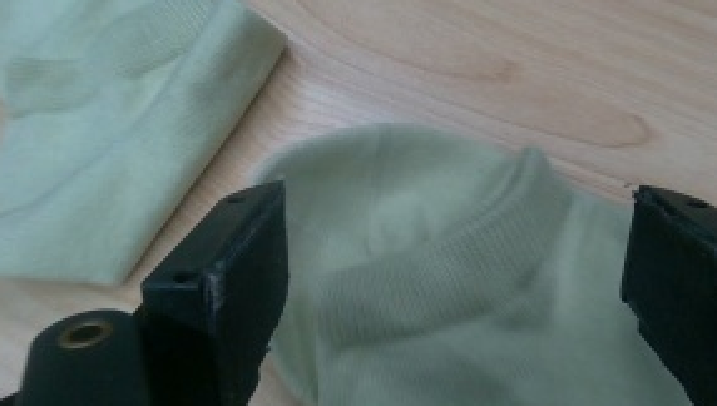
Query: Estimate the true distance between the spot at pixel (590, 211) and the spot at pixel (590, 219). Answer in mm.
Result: 2 millimeters
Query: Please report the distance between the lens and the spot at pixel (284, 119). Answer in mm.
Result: 163 millimeters
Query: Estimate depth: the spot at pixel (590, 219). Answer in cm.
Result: 11 centimeters
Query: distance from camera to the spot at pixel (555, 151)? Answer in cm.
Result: 15 centimeters
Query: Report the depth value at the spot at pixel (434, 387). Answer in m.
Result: 0.09 meters
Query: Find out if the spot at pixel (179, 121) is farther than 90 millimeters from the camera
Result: yes
